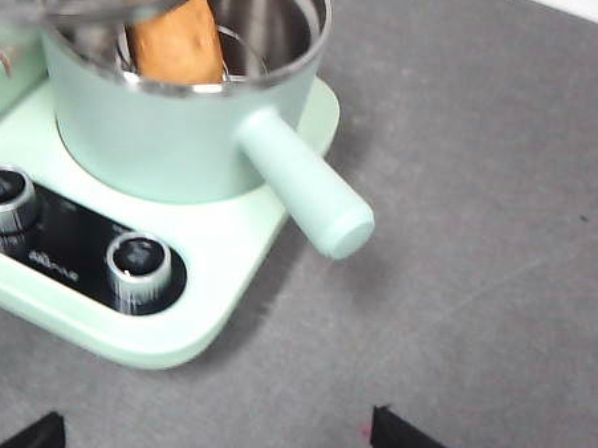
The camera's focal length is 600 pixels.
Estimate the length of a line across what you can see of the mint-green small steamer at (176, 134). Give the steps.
Actual size: about 13.7 cm
Edges: (73, 156), (303, 109)
Apparent size = sqrt((303 - 73)^2 + (156 - 109)^2) = 235 px
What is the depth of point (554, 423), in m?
0.360
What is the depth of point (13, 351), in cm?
34.9
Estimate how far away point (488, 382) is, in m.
0.370
